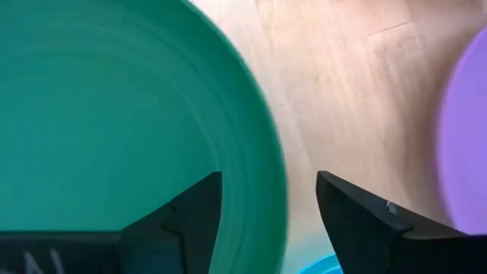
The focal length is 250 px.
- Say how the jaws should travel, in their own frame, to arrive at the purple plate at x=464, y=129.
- 0.125 m to the right; 0.007 m up; 0.048 m forward.
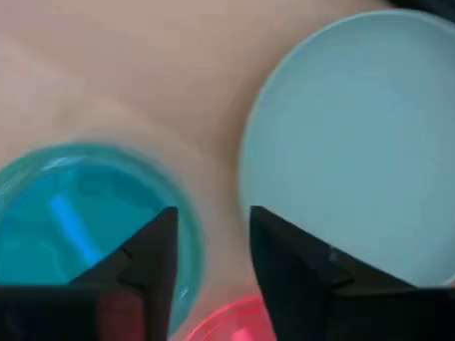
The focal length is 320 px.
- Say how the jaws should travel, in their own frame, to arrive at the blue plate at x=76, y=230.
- 0.082 m to the left; 0.064 m down; 0.093 m forward.
